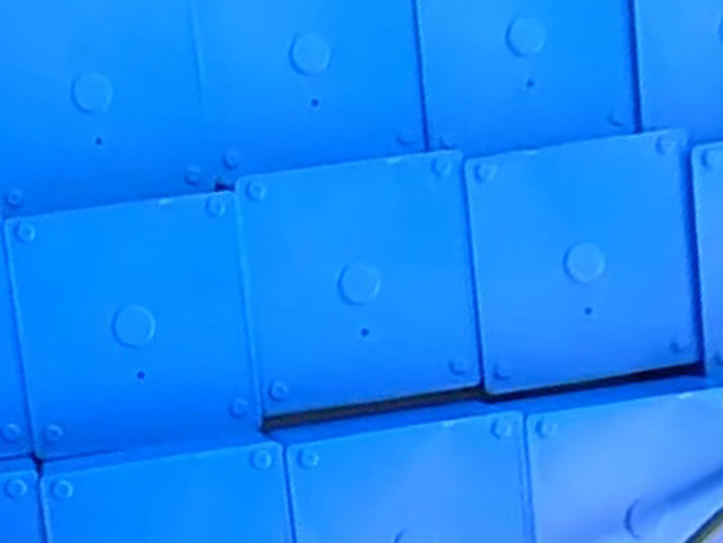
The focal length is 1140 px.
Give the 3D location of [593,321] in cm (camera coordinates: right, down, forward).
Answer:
(8.8, 2.2, 48.7)

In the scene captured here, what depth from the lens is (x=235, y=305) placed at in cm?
44.5

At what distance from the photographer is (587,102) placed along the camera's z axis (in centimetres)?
51.8

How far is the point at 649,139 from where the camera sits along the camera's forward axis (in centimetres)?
49.1

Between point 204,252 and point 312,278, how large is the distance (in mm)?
44

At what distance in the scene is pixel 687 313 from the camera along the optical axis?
1.625 ft

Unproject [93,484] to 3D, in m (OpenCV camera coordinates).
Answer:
(-0.096, 0.077, 0.399)

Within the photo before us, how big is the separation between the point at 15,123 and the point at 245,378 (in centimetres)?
13.8

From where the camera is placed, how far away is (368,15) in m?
0.494

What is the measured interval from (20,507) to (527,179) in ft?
0.767

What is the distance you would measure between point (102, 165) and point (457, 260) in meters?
0.146

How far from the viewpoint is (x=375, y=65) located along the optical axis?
494 mm

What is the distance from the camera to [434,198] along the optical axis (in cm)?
46.8

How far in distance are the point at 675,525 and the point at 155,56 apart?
0.890ft

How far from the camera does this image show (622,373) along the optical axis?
19.27 inches

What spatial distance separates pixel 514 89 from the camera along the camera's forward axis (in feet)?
1.672

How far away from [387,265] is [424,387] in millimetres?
51

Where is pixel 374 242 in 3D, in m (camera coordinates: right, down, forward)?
(0.003, -0.010, 0.461)
